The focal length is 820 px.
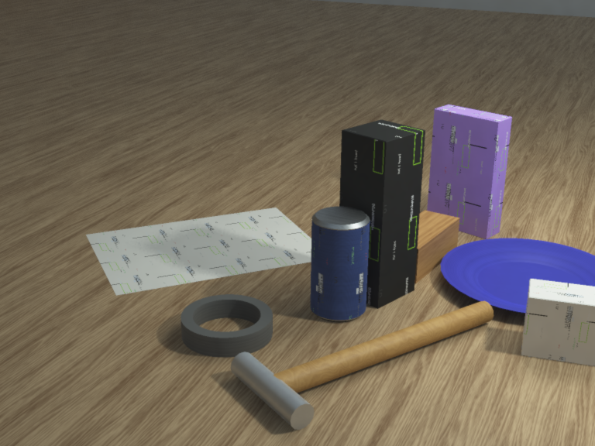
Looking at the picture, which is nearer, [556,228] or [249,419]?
[249,419]

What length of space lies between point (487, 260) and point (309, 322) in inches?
11.44

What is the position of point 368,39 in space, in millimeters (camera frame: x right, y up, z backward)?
(243, 632, -2828)

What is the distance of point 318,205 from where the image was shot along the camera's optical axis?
1.312 metres

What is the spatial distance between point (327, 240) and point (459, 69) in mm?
1567

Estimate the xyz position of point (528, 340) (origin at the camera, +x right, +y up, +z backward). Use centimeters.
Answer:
(24.7, -12.5, -88.0)

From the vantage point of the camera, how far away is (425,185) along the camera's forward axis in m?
1.408

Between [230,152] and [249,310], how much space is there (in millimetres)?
671

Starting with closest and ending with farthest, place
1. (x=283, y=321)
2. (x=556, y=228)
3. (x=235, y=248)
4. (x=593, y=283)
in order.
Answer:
(x=283, y=321)
(x=593, y=283)
(x=235, y=248)
(x=556, y=228)

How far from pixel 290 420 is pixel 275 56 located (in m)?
1.896

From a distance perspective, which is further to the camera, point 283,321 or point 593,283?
point 593,283

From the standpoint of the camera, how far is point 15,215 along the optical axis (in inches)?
49.56

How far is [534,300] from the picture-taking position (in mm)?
862

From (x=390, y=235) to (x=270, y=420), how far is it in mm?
286

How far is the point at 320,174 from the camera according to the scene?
1.457m

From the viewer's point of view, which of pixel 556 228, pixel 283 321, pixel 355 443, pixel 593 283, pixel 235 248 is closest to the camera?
pixel 355 443

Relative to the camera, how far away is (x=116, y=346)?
89.9 cm

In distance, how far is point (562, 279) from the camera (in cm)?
105.9

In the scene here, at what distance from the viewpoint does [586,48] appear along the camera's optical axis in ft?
8.837

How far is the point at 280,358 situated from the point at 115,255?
0.353 m

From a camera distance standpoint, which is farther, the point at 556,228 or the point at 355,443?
the point at 556,228

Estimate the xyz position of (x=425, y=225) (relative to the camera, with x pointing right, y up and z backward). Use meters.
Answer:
(0.172, -0.004, -1.105)

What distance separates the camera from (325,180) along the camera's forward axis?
143.0 centimetres
